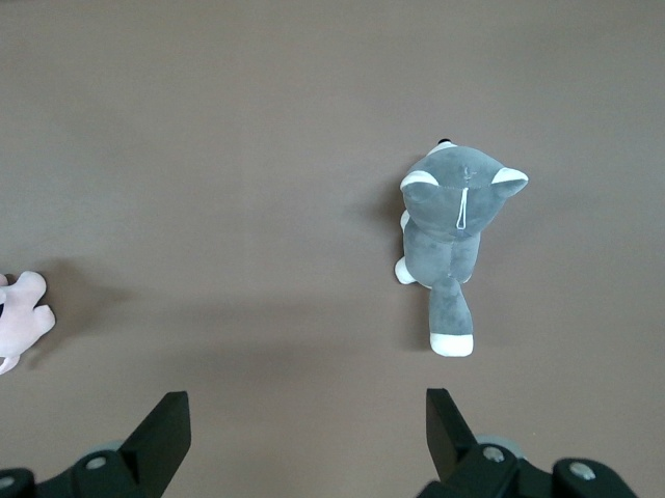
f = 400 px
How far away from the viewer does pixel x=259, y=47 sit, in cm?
The camera is 59.0 cm from pixel x=259, y=47.
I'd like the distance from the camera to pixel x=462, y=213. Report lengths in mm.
Maybe 450 mm.
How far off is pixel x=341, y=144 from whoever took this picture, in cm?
59.5 cm or so.
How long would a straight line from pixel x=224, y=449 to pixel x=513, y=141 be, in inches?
About 25.2 in.
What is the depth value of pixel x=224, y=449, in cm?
Close to 61.4 cm.
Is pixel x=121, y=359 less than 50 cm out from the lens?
nope
